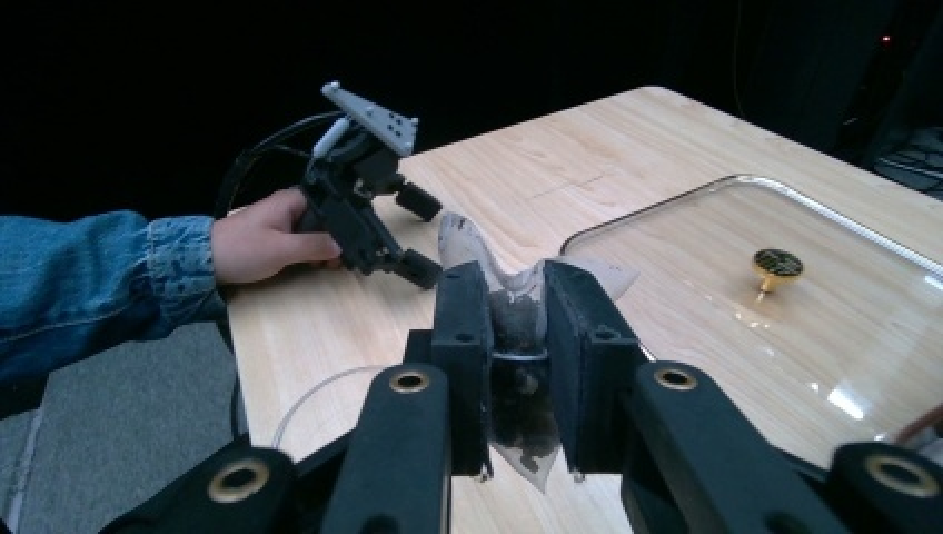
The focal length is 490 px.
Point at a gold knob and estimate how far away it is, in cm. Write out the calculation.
Position in the image: (777, 265)
Edge pixels: (769, 249), (784, 283)
Span in the image = sqrt((784 - 769)^2 + (283 - 249)^2) = 37 px
True span ≈ 2.8 cm
Distance from the camera = focal length * true span / span in the image = 490 * 2.8 / 37 = 37.1 cm
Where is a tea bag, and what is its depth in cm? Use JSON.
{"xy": [525, 434], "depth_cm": 10.7}
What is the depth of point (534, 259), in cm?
41.4
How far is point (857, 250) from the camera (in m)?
0.392
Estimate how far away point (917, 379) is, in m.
0.303
